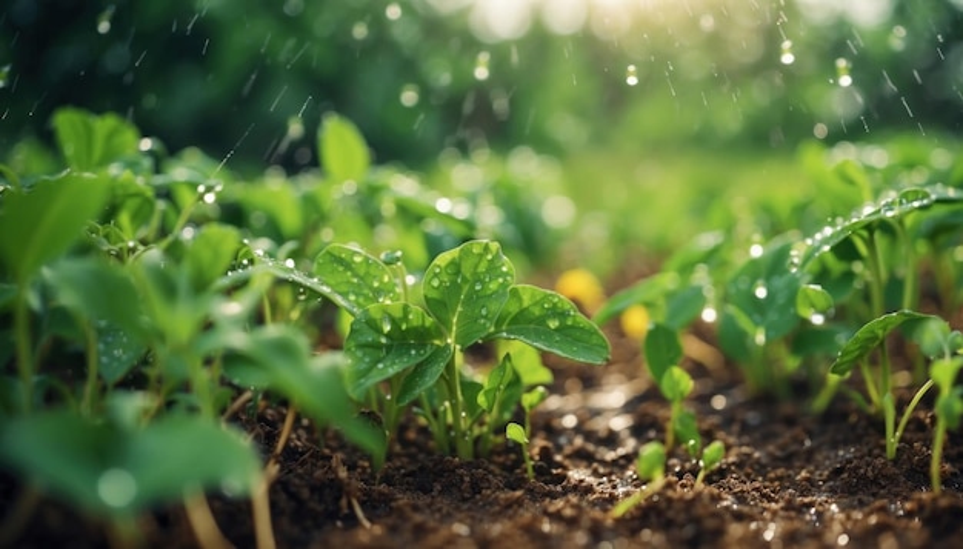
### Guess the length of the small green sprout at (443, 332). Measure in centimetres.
Maybe 12.3 cm.

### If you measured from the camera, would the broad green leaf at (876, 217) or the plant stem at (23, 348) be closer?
It's the plant stem.

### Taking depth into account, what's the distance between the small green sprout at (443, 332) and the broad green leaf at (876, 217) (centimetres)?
Best guess: 17.5 cm.

